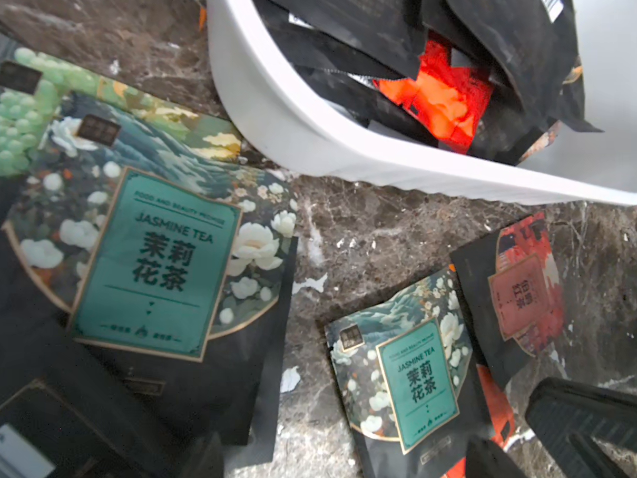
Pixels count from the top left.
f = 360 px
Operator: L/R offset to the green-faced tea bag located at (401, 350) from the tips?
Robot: Right 23 mm.
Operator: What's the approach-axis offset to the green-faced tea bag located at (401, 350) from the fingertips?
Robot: 70 mm.
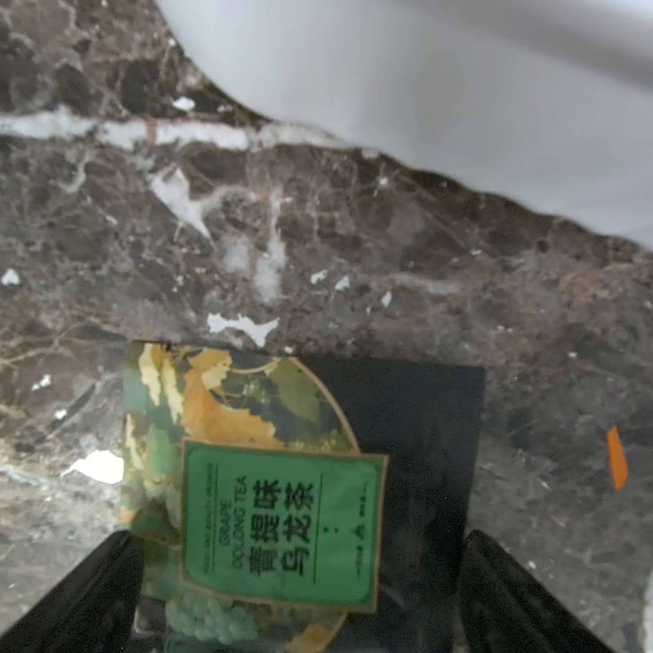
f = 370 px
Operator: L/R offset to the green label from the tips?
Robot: Left 3 mm.
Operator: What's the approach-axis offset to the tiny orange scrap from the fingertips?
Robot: 10 mm.
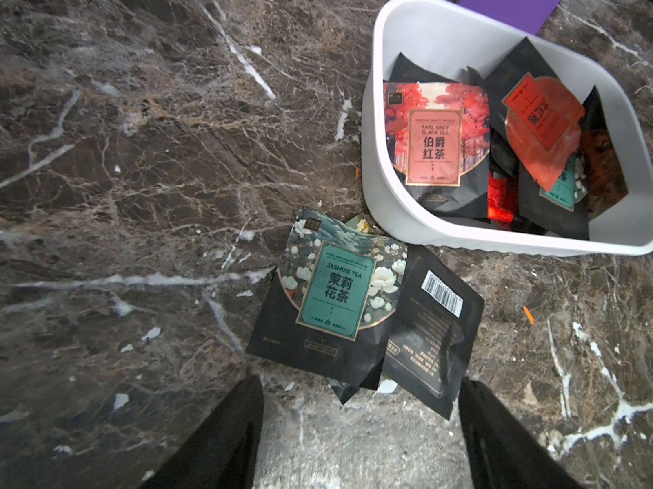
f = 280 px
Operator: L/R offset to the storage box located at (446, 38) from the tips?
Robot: Right 62 mm.
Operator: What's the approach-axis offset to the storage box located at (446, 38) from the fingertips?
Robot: 197 mm.
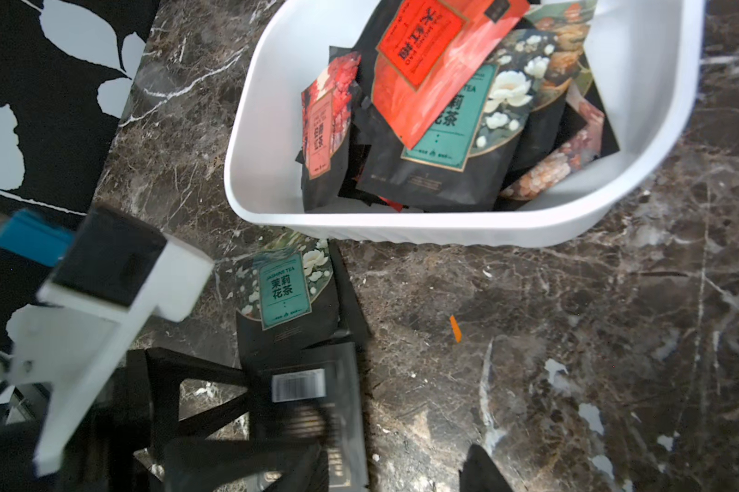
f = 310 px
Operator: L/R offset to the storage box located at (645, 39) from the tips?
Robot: Right 121 mm.
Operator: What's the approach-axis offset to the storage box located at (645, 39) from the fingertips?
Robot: 119 mm.
